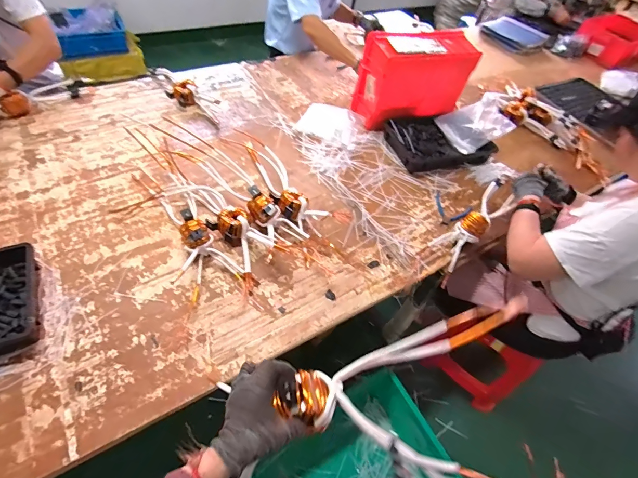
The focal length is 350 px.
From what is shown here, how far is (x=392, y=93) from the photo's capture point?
1225mm

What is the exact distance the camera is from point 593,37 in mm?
1960

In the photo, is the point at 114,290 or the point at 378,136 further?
the point at 378,136

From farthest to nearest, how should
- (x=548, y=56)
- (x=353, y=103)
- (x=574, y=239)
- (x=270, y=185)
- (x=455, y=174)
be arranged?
1. (x=548, y=56)
2. (x=353, y=103)
3. (x=455, y=174)
4. (x=270, y=185)
5. (x=574, y=239)

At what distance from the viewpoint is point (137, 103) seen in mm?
1274

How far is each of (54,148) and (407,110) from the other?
121.3cm

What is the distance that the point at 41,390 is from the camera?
26.76 inches

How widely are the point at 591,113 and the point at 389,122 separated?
601 millimetres

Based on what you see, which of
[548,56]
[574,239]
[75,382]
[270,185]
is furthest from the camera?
[548,56]

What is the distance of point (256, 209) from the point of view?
939 millimetres

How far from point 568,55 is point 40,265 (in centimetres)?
255.6

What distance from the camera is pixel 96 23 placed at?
7.342ft

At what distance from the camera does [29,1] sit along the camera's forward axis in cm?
109.2

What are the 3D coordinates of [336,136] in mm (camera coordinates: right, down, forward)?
(60, -362, 1239)

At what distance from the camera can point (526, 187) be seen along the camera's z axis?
3.296 feet

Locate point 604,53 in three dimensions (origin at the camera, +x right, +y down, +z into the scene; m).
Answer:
(1.601, -1.040, 1.960)

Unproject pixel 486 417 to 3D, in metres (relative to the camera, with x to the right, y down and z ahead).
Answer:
(0.661, 0.705, 1.377)

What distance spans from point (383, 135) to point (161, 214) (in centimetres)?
82.0

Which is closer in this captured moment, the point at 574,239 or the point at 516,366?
the point at 574,239

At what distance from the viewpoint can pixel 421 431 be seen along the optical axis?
109.4cm

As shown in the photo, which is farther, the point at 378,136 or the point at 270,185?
the point at 378,136

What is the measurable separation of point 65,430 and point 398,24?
227.7 cm

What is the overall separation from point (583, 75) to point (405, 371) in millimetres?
1708
